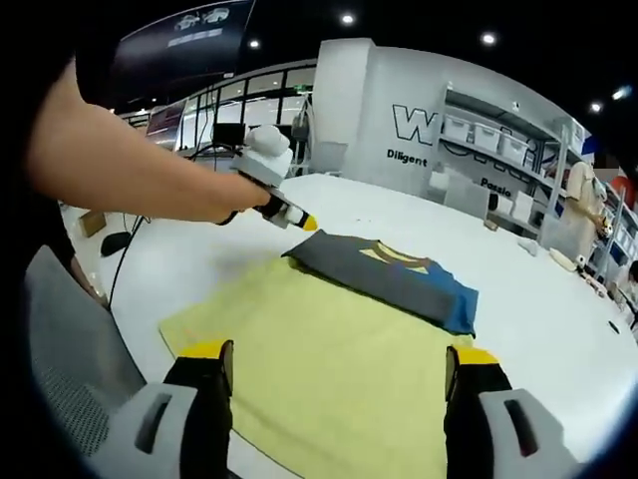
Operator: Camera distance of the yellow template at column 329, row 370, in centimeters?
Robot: 19.8
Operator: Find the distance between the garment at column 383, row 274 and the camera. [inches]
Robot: 14.2
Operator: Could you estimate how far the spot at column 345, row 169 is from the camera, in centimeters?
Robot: 239.9
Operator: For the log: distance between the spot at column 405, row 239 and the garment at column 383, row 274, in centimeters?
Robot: 20.6
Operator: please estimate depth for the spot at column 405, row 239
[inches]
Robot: 20.6
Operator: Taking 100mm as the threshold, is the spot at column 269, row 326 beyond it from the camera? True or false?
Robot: true
